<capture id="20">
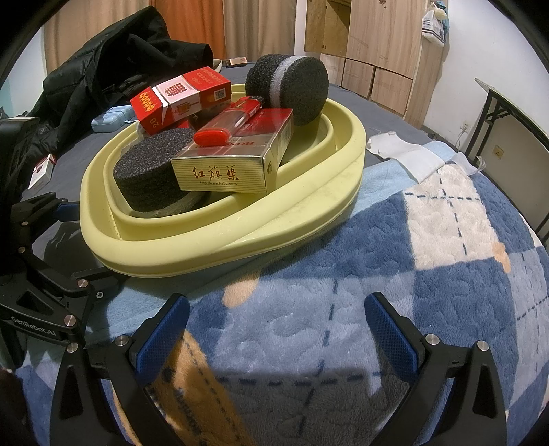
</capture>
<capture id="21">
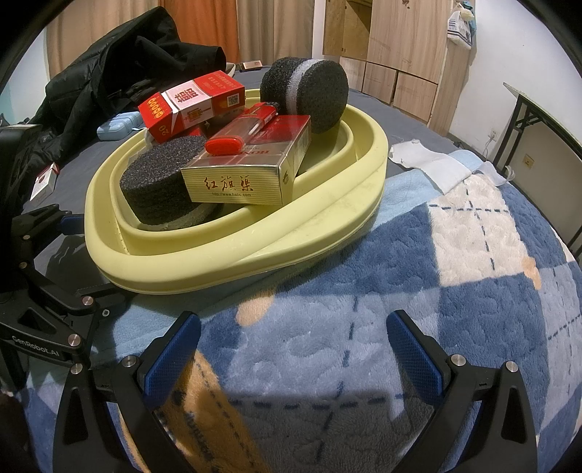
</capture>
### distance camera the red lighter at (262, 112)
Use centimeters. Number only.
14.8

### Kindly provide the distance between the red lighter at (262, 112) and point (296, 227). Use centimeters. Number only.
10.1

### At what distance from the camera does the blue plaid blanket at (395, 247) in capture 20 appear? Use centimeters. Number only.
14.7

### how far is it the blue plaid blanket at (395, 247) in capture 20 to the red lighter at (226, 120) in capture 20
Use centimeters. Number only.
15.2

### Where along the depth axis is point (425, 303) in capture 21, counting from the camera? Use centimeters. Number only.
12.7

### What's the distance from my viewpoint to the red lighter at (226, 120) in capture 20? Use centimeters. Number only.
12.7

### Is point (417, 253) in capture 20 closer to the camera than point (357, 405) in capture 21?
No

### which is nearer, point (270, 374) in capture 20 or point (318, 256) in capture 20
point (270, 374) in capture 20

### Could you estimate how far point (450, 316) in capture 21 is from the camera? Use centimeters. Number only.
12.0

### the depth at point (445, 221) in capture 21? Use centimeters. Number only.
17.7

